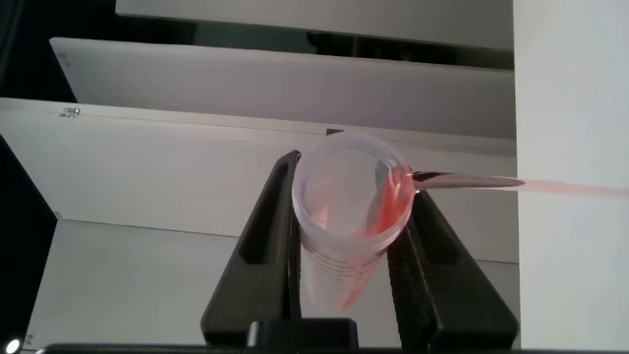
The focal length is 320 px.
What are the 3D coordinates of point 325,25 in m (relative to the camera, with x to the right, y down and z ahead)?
(0.069, -0.606, 1.272)

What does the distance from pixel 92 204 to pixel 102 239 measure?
137 millimetres

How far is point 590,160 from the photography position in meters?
0.234

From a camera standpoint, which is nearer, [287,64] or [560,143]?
[560,143]

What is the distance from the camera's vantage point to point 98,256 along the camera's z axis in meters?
1.052

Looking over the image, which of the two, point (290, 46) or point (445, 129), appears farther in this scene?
point (290, 46)

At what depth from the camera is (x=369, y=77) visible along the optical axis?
93.9cm

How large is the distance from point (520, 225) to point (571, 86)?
0.131 metres

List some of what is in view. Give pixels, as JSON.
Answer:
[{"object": "tube", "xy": [344, 236]}]

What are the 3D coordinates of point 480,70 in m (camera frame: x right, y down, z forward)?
(0.505, -0.311, 0.929)

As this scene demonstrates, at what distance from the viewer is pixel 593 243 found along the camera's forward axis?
22.5cm

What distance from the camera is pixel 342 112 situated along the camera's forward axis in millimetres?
1009

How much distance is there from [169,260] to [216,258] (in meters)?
0.157

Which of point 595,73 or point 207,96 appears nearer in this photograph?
point 595,73

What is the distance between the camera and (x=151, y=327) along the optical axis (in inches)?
39.12

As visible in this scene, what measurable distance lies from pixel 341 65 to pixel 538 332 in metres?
0.803

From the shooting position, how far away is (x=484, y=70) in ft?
3.055

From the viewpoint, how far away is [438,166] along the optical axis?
0.798 m
